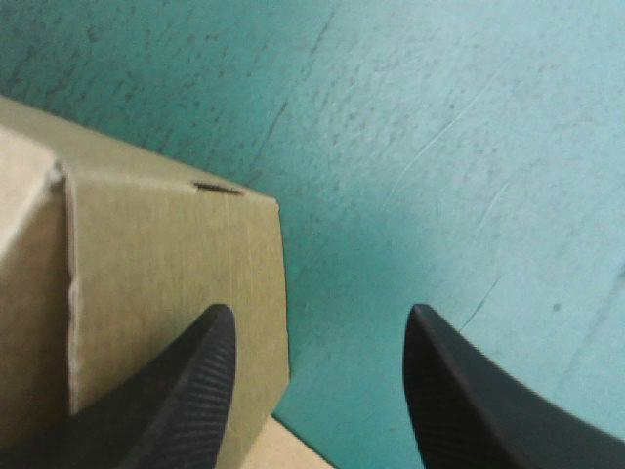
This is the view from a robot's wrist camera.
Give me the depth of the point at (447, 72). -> About 0.249 m.
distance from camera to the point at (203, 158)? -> About 0.265 m.
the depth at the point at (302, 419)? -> About 0.262 m.
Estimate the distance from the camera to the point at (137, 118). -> About 0.269 m.
